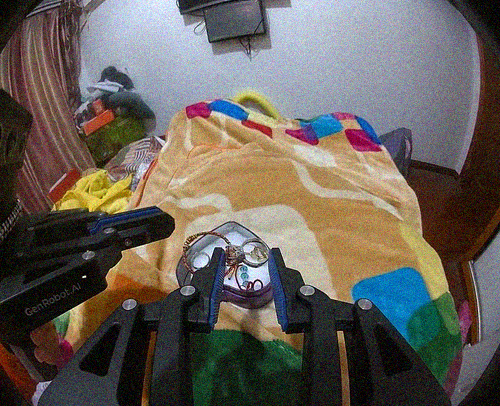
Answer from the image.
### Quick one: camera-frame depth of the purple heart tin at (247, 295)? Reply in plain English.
It's 6.4 inches away.

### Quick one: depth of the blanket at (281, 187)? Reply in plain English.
About 11.2 inches from the camera.

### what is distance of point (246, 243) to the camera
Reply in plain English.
About 8.6 inches.

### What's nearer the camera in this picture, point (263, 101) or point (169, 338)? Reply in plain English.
That's point (169, 338).

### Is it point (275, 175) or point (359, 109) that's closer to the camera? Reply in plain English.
Point (275, 175) is nearer the lens.

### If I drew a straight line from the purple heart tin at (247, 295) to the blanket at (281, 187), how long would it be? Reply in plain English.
Somewhere around 6.8 inches.

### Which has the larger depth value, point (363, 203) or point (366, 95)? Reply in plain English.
Probably point (366, 95).

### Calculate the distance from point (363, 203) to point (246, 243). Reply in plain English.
~7.5 inches

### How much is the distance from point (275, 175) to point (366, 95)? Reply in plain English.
~51.1 inches

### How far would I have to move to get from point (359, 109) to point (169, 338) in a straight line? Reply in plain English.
About 60.6 inches.

